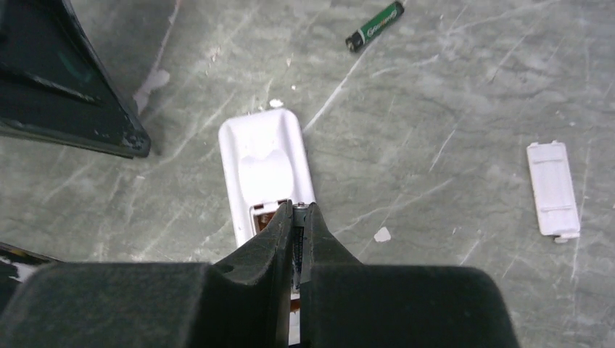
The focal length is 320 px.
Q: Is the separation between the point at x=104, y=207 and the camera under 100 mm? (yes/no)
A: No.
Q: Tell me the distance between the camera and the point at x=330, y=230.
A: 193 mm.
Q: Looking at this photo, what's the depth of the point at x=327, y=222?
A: 194 mm.
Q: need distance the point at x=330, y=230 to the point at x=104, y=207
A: 143 mm.
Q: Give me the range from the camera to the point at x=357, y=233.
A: 193 mm.
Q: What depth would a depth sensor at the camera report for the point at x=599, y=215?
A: 192 mm.
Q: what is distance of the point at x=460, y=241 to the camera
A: 191 mm.
